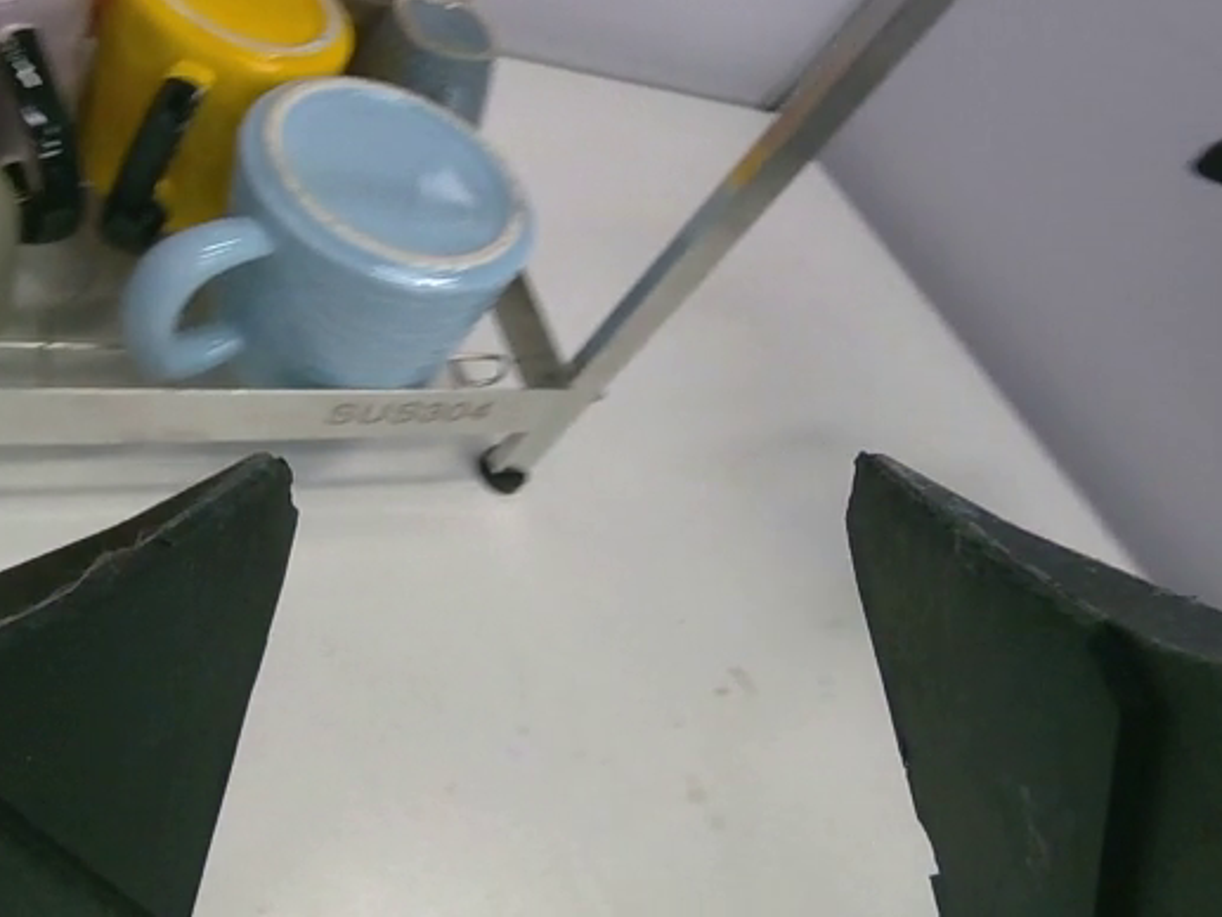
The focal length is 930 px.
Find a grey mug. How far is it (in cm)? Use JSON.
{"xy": [433, 48], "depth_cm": 36.9}
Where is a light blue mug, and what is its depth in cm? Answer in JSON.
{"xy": [374, 232], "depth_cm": 28.6}
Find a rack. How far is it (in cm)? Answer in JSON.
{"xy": [65, 407], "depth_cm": 27.7}
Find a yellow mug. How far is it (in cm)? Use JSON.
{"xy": [218, 17], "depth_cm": 31.2}
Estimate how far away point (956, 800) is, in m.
0.11
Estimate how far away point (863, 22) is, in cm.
28.5
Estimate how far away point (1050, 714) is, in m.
0.09
